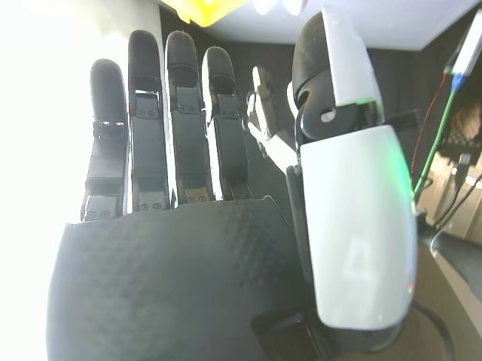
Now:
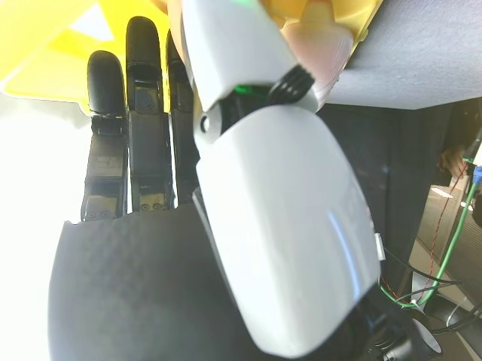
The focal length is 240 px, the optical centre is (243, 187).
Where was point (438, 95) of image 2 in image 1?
[420, 30]
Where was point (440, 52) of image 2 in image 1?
out of view
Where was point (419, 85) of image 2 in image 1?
[398, 14]
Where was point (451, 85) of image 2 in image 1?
[424, 10]
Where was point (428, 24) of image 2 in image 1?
out of view
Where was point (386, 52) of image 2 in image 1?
out of view
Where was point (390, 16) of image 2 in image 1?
out of view
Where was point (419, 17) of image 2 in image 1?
out of view
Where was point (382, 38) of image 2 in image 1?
out of view
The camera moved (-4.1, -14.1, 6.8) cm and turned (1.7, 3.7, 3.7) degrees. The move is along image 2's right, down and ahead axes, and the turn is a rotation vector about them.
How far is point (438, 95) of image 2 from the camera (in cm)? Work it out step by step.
Match in image 1: (420, 30)
Lens distortion: too large to triangulate
Depth ≈ 36.9 cm
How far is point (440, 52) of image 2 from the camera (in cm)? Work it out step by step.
Match in image 1: out of view, so can't triangulate
Depth ≈ 19.9 cm
